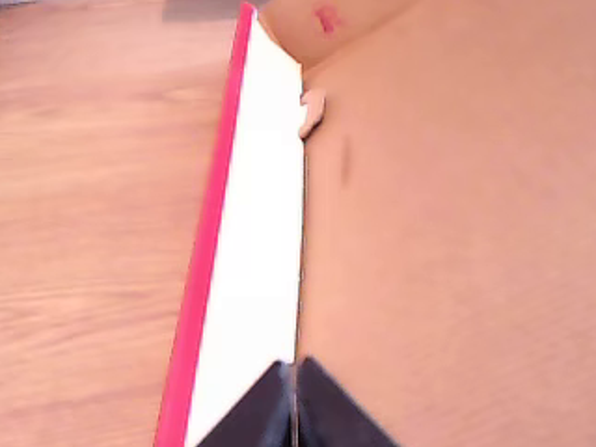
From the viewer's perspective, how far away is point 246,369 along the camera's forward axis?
244 mm

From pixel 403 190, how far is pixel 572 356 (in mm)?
112

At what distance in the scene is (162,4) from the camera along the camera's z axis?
0.57 metres

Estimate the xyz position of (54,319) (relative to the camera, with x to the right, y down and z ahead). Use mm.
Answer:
(-91, 36, 315)

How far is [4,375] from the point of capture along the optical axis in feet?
0.96

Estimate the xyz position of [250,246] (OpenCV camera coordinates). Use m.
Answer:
(-0.016, 0.008, 0.288)

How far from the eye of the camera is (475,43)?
1.171 feet

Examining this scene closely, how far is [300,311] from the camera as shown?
0.29 m

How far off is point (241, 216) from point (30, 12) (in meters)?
0.35

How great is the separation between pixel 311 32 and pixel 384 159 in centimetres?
14.7

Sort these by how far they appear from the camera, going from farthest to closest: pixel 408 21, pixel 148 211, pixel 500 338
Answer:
pixel 408 21 > pixel 148 211 > pixel 500 338

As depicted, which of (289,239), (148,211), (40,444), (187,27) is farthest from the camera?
(187,27)

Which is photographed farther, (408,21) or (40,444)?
(408,21)

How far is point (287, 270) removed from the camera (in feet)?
0.98

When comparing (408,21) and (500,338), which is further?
(408,21)

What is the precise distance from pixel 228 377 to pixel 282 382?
0.12 metres

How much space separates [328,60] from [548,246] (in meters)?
0.24

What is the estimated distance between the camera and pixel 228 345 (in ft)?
0.80

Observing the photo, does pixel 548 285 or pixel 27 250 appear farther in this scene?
pixel 27 250

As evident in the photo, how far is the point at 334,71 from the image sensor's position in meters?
0.43

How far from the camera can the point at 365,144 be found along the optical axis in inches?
13.82

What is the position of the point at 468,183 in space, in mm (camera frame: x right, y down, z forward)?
(57, -14, 285)

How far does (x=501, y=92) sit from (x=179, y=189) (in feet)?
0.49
